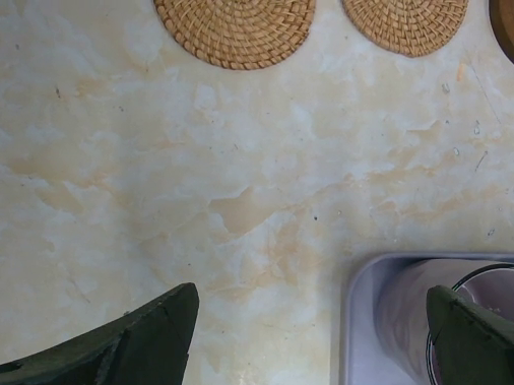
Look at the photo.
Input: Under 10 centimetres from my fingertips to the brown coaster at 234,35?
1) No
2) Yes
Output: 1
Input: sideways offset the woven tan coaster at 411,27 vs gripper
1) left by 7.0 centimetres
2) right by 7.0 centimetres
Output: 2
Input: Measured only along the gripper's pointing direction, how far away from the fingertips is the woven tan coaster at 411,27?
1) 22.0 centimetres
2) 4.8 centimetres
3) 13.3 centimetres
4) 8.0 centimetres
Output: 1
